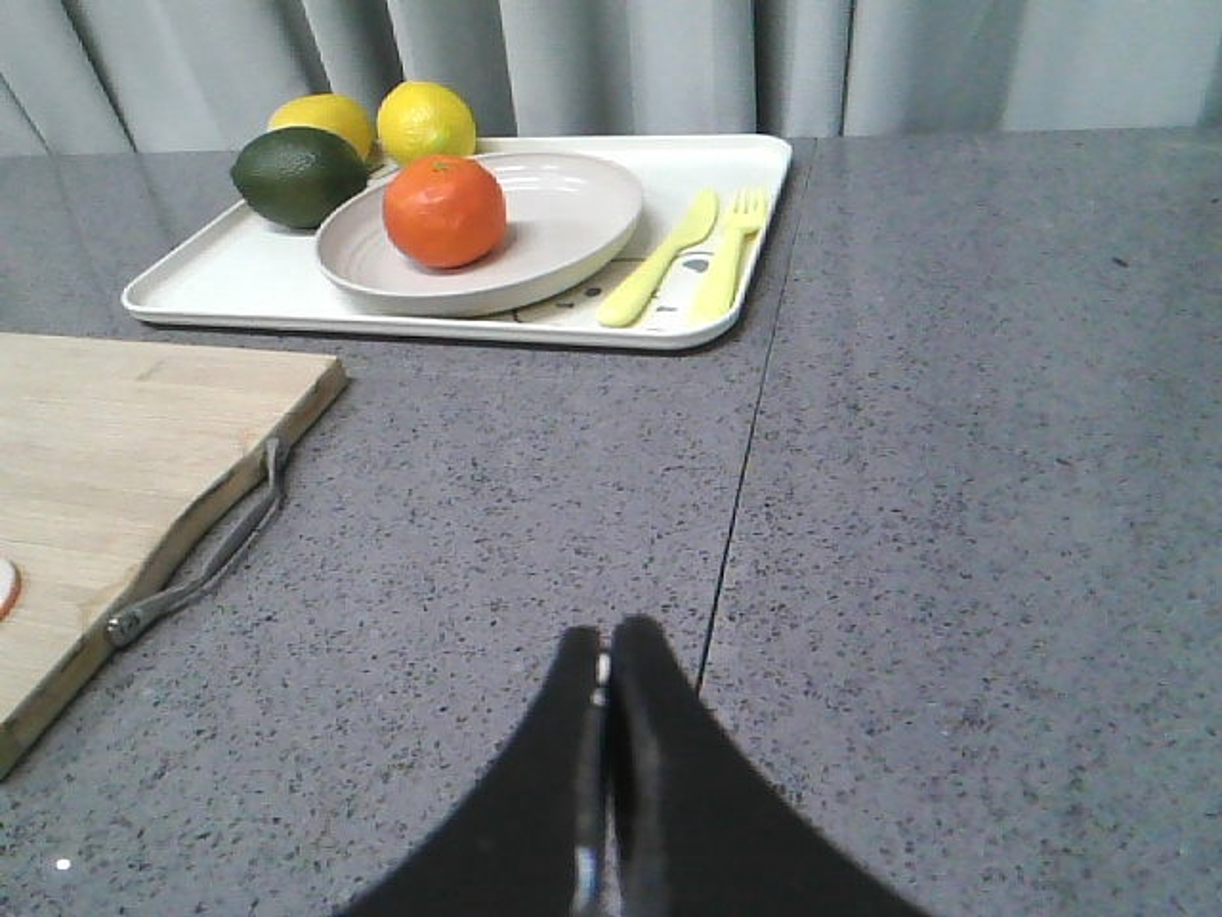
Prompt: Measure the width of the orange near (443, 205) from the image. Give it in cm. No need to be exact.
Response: 7 cm

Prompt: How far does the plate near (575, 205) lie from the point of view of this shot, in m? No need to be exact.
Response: 0.62 m

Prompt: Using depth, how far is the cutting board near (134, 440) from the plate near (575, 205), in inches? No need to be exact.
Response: 12 in

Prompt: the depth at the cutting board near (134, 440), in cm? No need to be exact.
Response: 44 cm

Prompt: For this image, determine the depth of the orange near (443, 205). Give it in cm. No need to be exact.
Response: 53 cm

